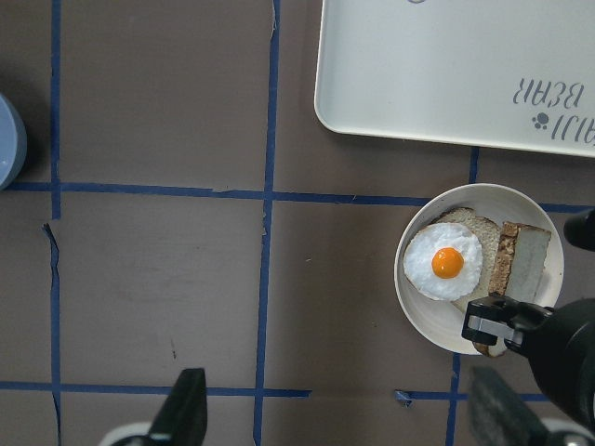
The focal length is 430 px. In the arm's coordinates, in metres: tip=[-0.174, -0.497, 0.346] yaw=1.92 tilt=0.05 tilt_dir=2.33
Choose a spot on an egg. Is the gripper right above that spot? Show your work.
Egg: pixel (442, 260)
Where the gripper would land: (297, 247)
Offset right in the image ≈ 0.162 m
Offset up in the image ≈ -0.013 m
Image right, in the arm's axes = (cos(yaw), sin(yaw)) = (cos(1.92), sin(1.92)) = (-0.342, 0.940)
Image up, in the arm's axes = (-sin(yaw), cos(yaw)) = (-0.940, -0.342)
Move = offset right · image right + offset up · image up = 0.162 · (-0.342, 0.940) + (-0.013) · (-0.940, -0.342) = (-0.043, 0.157) m
Goal = tip + move = (-0.174, -0.497) + (-0.043, 0.157) = (-0.217, -0.340) m
Distance to move = √((-0.043)² + 0.157²) = 0.163 m
Lined up (within 0.02 m)? 0.163 ≥ 0.02, so no
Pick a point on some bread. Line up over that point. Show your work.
Bread: pixel (482, 227)
Where the gripper would land: (297, 247)
Offset right in the image ≈ 0.214 m
Offset up in the image ≈ 0.022 m
Image right, in the arm's axes = (cos(yaw), sin(yaw)) = (cos(1.92), sin(1.92)) = (-0.342, 0.940)
Image up, in the arm's axes = (-sin(yaw), cos(yaw)) = (-0.940, -0.342)
Move = offset right · image right + offset up · image up = 0.214 · (-0.342, 0.940) + 0.022 · (-0.940, -0.342) = (-0.094, 0.194) m
Goal = tip + move = (-0.174, -0.497) + (-0.094, 0.194) = (-0.268, -0.303) m
Distance to move = √((-0.094)² + 0.194²) = 0.216 m
Lined up already (within 0.02 m)? 0.216 ≥ 0.02, so no
